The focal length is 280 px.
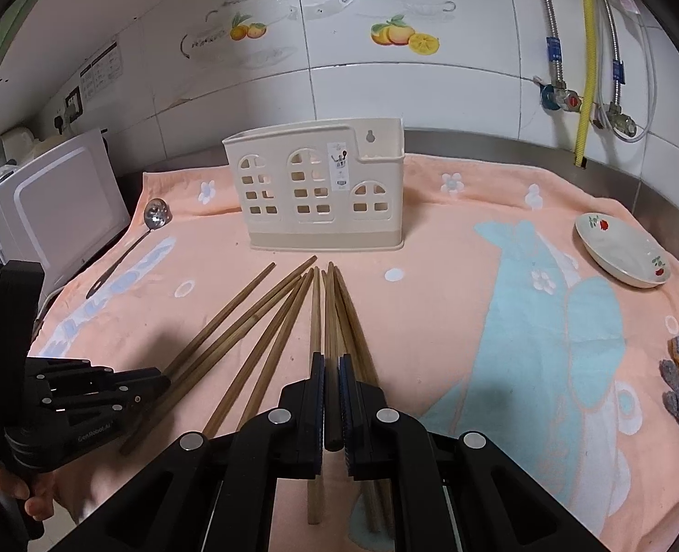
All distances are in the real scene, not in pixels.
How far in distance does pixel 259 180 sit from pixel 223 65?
282 millimetres

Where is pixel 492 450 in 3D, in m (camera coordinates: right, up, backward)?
(0.041, -0.044, -0.056)

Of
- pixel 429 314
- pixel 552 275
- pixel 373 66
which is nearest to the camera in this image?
pixel 429 314

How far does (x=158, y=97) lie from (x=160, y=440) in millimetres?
580

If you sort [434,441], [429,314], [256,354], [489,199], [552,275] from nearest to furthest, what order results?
1. [434,441]
2. [256,354]
3. [429,314]
4. [552,275]
5. [489,199]

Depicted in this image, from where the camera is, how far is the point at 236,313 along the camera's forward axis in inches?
10.09

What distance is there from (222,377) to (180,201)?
41.9 centimetres

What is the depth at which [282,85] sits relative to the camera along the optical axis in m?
0.373

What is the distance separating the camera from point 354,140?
9.75 inches

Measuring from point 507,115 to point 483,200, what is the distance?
0.497 feet

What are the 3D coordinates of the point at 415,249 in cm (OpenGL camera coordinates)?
(8.8, 3.1, -31.8)

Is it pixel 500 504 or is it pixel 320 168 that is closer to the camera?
pixel 500 504

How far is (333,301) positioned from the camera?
0.829ft

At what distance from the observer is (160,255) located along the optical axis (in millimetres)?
375

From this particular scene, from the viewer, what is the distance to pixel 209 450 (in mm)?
59

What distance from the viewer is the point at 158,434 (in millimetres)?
153

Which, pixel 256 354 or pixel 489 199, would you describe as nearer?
pixel 256 354

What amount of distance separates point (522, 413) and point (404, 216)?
0.981ft

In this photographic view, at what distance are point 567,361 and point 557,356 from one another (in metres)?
0.010

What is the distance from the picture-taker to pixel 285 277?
0.295 metres

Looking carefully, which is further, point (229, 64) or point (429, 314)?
point (229, 64)

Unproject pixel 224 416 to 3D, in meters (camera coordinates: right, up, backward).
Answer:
(-0.080, -0.098, -0.169)

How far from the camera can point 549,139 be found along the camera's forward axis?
33.3 centimetres
